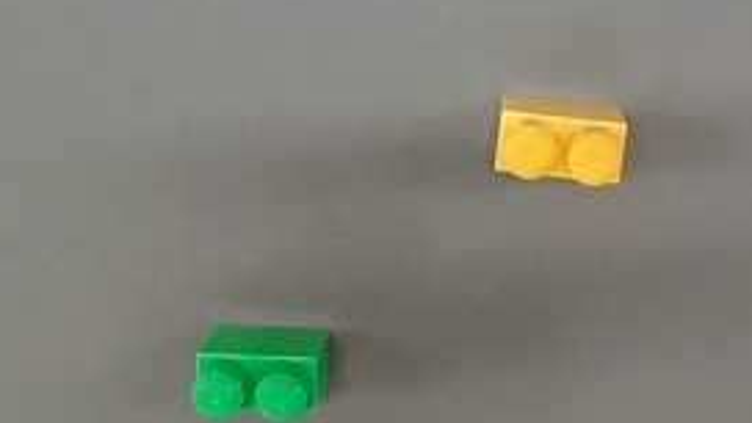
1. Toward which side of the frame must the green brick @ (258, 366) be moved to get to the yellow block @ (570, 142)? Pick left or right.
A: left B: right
B
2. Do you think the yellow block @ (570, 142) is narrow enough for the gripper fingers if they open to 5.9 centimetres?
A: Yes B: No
A
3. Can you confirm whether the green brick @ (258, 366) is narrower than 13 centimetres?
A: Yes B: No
A
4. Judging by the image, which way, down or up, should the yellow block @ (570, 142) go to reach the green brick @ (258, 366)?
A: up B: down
B
